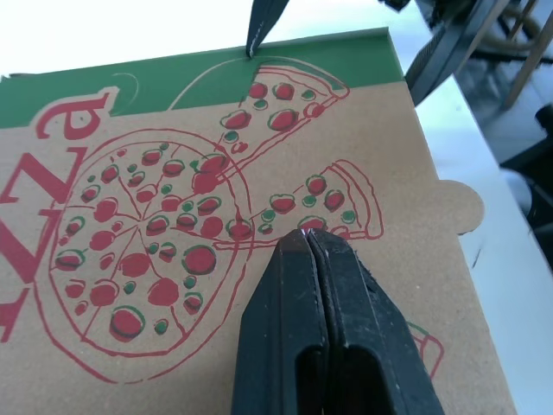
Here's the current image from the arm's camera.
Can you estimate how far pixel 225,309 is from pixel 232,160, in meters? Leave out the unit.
0.058

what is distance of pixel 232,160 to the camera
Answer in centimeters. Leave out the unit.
13.1

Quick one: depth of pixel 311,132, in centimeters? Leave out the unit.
13.2

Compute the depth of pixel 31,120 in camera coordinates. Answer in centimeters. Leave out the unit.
16.4

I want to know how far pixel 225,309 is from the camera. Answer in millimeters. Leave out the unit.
98

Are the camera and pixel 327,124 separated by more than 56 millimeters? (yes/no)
Yes.

